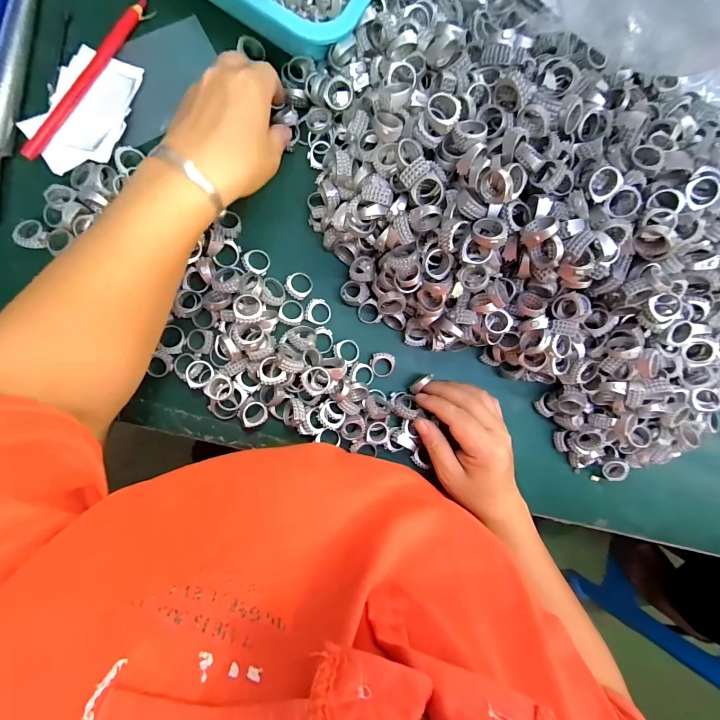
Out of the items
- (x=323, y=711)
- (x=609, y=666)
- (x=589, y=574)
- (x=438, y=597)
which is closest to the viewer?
(x=323, y=711)

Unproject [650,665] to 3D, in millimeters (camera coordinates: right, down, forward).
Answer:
(729, 766, 912)

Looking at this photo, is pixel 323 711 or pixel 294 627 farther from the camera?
pixel 294 627

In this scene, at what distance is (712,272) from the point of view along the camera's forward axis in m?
0.29

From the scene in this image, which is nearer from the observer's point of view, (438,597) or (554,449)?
(438,597)

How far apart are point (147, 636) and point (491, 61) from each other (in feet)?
1.30

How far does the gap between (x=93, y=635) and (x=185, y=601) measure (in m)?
0.03

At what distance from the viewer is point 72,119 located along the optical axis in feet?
0.98

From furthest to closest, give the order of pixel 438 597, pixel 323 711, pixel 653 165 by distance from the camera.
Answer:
1. pixel 653 165
2. pixel 438 597
3. pixel 323 711

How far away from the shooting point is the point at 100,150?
0.988 ft

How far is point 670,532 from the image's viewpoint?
398 millimetres

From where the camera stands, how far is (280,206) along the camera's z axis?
33.7 centimetres

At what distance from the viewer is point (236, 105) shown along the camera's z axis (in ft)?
0.76

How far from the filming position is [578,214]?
265 millimetres

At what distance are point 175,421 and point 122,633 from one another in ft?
0.74

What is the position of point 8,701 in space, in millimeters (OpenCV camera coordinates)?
(-94, 91, 97)

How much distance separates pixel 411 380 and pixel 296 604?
23.3 cm

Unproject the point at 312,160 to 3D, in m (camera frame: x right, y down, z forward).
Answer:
(-0.043, -0.180, 0.329)

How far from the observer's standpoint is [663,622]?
2.747 ft

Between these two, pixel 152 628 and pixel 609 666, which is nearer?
pixel 152 628

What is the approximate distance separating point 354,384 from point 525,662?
0.22 m

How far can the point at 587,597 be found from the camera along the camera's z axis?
41.09 inches

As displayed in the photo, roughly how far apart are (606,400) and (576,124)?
0.24m
